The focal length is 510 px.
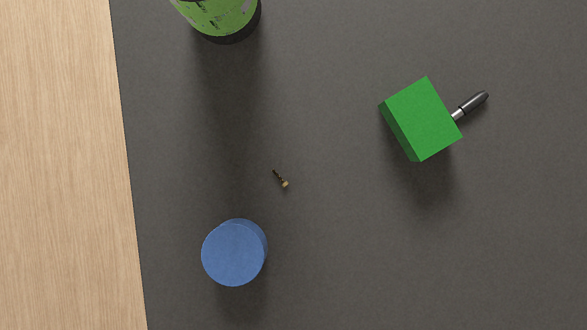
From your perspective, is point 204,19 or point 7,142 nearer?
point 204,19

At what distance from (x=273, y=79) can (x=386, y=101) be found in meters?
0.125

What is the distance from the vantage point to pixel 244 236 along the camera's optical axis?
1.623 ft

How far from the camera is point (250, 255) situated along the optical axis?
1.623ft

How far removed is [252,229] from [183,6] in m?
0.218

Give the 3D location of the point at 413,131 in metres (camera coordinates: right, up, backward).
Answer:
(0.113, 0.031, -0.482)

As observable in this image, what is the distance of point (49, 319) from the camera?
137.2 centimetres

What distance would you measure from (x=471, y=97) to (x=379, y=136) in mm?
100

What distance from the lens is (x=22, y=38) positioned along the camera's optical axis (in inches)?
53.55

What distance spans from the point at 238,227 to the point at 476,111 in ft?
0.887

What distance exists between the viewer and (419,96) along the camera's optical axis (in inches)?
18.94

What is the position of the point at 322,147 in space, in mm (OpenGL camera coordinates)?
(31, 19, -535)

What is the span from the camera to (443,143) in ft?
1.579

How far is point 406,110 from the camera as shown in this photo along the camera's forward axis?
0.482 meters

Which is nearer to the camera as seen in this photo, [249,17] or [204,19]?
[204,19]

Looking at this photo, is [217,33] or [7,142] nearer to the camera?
[217,33]

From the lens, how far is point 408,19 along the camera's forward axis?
530 mm
